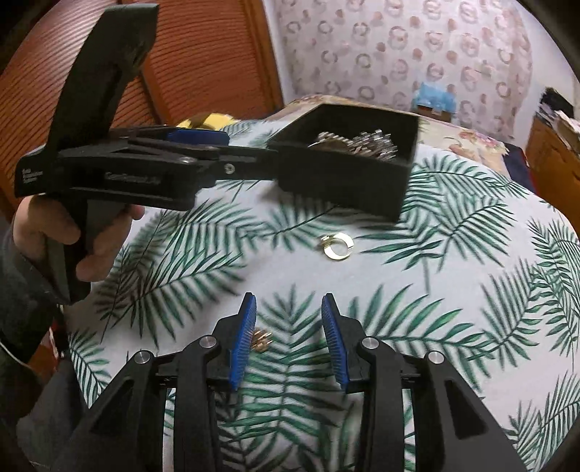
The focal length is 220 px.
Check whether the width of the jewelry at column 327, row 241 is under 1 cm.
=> no
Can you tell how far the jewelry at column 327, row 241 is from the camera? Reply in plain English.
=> From the lens, the jewelry at column 327, row 241 is about 17.7 cm away.
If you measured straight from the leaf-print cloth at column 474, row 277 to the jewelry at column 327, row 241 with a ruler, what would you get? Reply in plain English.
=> The straight-line distance between the leaf-print cloth at column 474, row 277 and the jewelry at column 327, row 241 is 12.7 cm.
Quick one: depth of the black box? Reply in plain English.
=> Relative to the camera, the black box sits at a depth of 16.4 cm.
